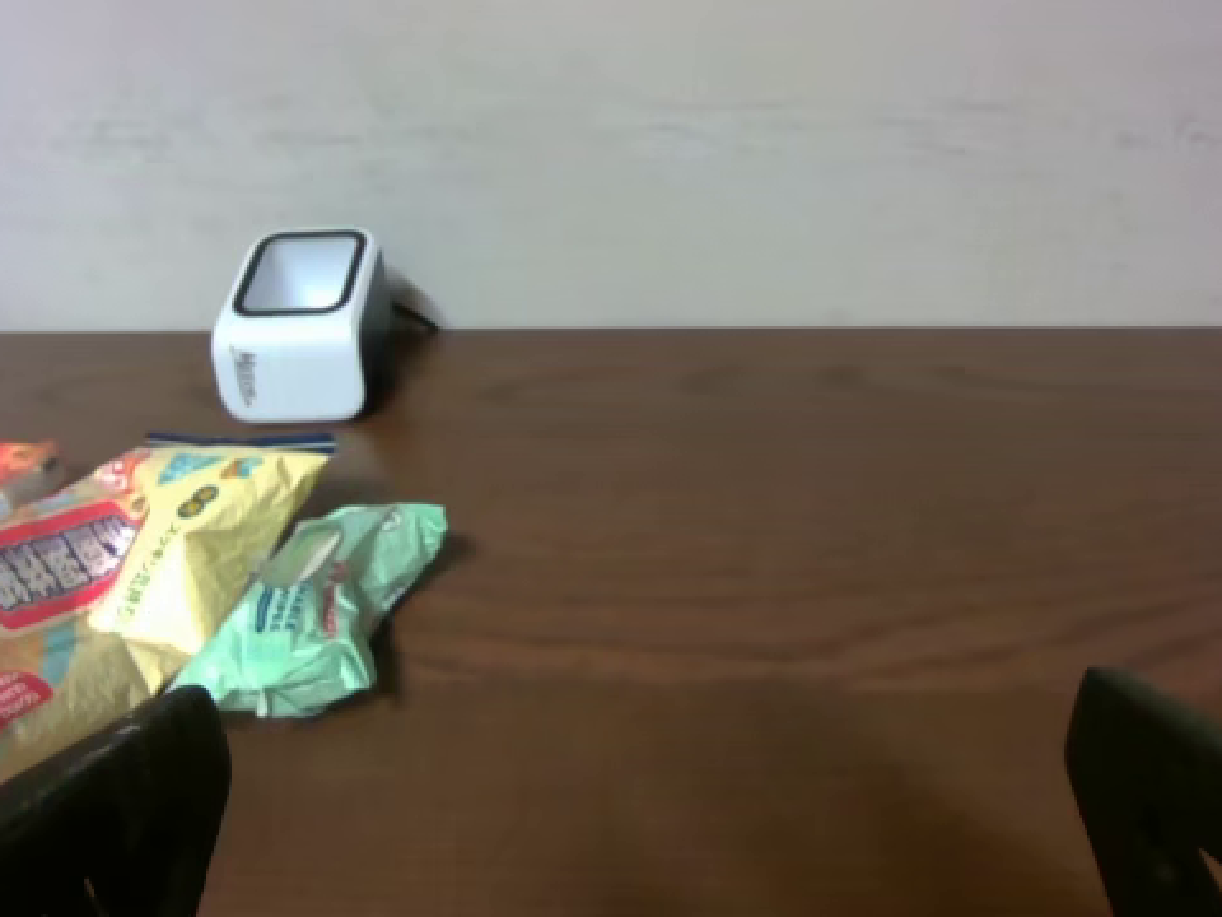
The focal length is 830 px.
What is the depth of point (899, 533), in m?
0.400
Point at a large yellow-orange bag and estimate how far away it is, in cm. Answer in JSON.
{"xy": [57, 599], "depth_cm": 32.5}
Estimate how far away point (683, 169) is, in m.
0.567
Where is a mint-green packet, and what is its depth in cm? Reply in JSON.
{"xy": [322, 612], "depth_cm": 30.6}
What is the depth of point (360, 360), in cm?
49.2
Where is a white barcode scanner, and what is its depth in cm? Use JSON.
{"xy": [301, 324], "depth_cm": 48.2}
